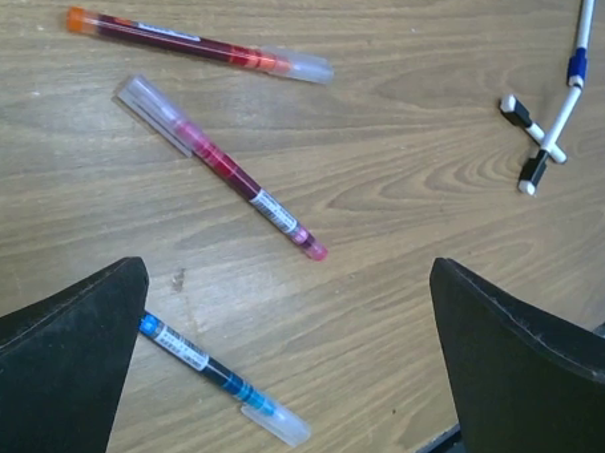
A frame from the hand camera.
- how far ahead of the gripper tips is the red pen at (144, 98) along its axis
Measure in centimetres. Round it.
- 11 centimetres
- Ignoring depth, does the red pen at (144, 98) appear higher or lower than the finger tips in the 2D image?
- higher
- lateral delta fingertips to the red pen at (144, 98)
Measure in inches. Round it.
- 3 inches to the left
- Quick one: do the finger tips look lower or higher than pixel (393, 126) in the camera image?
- lower
